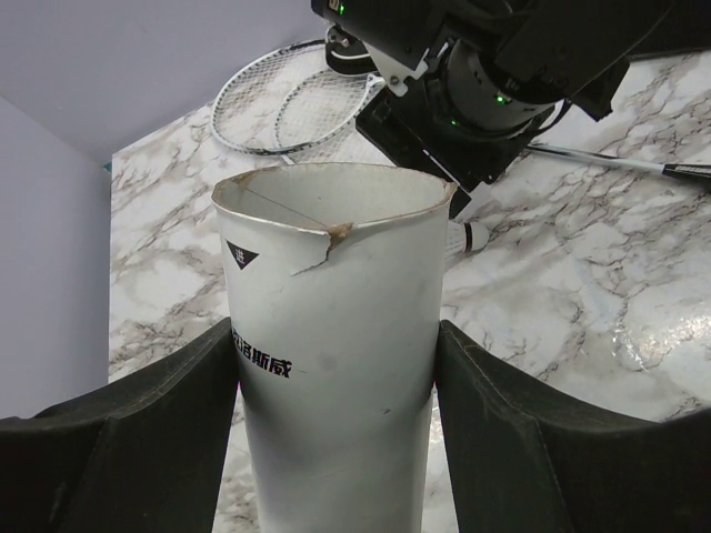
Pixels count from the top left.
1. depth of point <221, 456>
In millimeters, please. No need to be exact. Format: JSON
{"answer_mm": 119}
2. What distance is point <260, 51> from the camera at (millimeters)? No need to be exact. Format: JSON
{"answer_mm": 630}
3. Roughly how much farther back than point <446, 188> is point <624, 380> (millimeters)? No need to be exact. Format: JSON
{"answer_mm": 204}
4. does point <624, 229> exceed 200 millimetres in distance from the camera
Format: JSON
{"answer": true}
